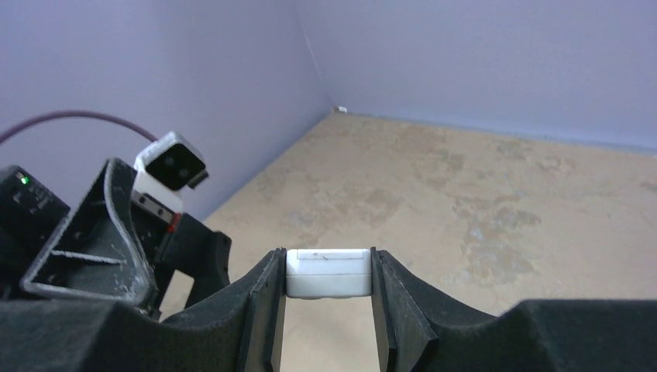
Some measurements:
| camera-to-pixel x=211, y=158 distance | 77.2 cm |
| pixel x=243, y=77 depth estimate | 78.2 cm |
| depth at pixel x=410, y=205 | 58.3 cm |
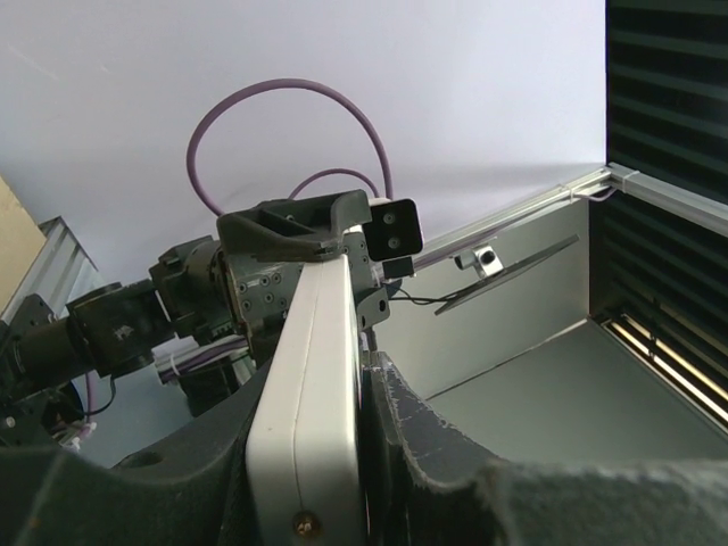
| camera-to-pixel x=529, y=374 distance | 363.8 cm |
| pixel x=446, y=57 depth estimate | 76.3 cm |
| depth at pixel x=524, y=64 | 80.5 cm |
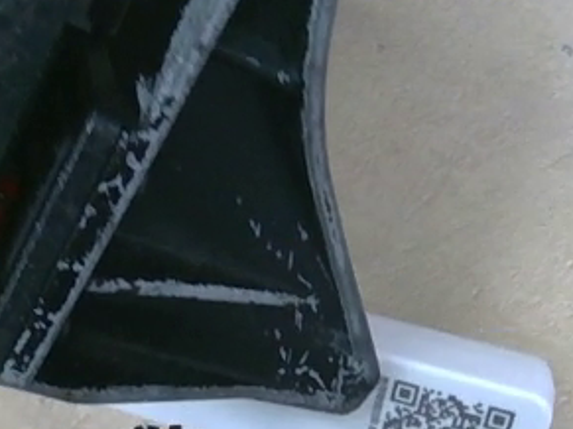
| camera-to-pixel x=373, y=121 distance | 21.7 cm |
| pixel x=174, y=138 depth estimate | 13.2 cm |
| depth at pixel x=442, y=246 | 21.3 cm |
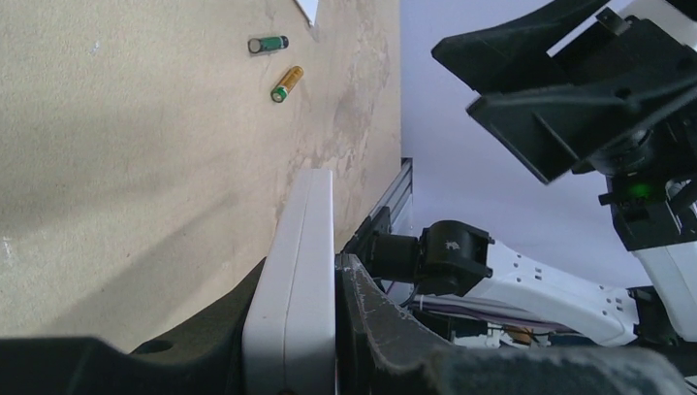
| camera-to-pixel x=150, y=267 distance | 21.5 cm |
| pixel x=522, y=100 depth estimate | 22.8 cm |
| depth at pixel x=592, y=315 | 47.8 cm |
